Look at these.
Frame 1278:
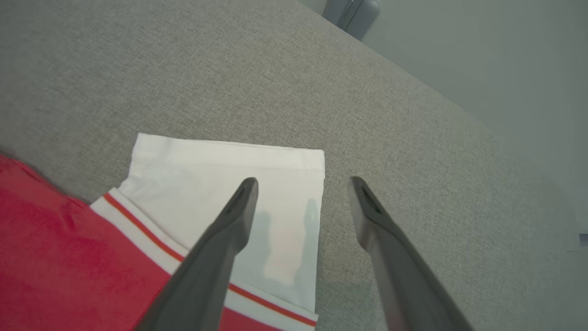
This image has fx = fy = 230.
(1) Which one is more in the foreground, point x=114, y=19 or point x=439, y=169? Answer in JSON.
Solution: {"estimate": "point x=114, y=19"}
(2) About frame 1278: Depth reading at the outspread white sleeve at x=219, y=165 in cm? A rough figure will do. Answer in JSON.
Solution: {"estimate_cm": 17}
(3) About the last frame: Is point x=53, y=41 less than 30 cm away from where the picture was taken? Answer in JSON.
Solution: {"estimate": true}
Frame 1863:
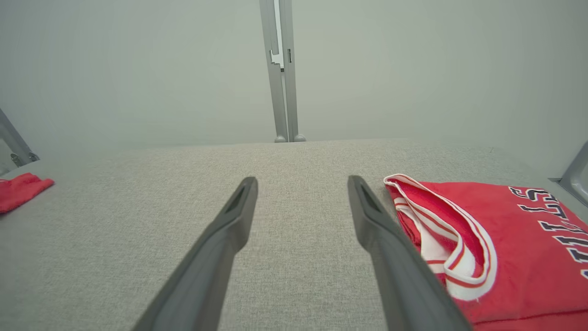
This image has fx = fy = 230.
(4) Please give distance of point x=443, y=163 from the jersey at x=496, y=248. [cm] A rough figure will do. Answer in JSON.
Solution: {"estimate_cm": 19}
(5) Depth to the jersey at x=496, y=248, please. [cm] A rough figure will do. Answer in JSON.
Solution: {"estimate_cm": 20}
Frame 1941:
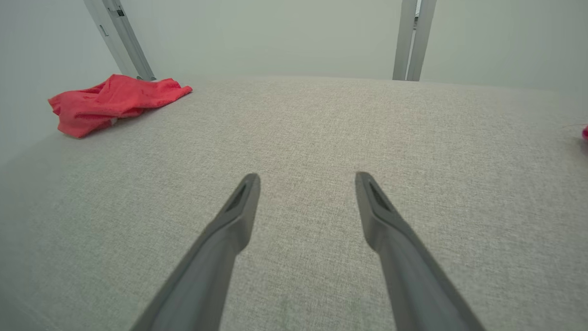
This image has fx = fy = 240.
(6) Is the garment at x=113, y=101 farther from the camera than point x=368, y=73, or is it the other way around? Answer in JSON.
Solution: {"estimate": "point x=368, y=73"}
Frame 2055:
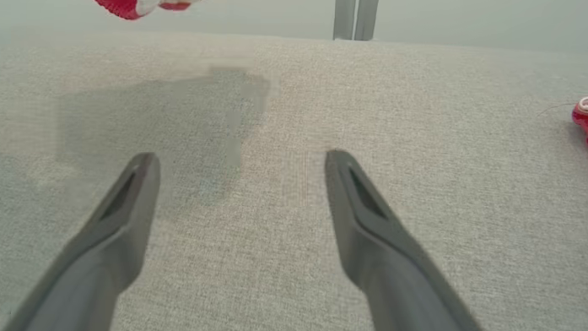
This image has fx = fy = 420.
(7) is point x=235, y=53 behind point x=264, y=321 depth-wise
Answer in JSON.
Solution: {"estimate": true}
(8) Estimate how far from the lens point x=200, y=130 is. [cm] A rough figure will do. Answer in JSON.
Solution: {"estimate_cm": 34}
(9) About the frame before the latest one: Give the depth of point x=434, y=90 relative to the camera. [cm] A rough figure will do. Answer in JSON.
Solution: {"estimate_cm": 36}
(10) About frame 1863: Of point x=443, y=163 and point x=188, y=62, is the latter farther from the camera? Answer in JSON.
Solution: {"estimate": true}
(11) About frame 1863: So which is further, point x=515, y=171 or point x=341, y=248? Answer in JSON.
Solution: {"estimate": "point x=515, y=171"}
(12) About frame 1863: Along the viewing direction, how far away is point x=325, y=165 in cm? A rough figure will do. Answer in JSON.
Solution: {"estimate_cm": 37}
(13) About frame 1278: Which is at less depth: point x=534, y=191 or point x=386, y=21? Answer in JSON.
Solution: {"estimate": "point x=534, y=191"}
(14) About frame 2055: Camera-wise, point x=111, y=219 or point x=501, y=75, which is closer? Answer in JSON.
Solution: {"estimate": "point x=111, y=219"}
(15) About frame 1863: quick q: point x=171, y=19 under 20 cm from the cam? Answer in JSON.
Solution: {"estimate": false}
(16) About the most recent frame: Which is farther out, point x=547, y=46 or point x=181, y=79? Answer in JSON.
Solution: {"estimate": "point x=547, y=46"}
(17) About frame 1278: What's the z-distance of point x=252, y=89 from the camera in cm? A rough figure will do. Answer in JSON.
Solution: {"estimate_cm": 19}
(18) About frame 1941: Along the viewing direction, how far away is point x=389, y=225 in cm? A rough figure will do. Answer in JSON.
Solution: {"estimate_cm": 8}
